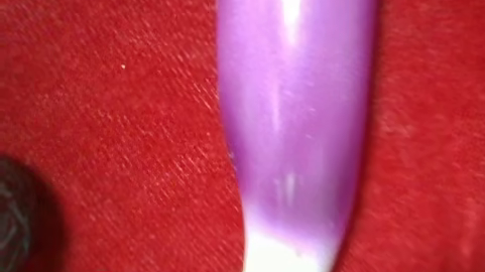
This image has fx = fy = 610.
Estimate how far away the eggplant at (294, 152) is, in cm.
20.3
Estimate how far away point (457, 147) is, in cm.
23.3
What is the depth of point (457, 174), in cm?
23.6
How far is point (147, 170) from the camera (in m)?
0.239
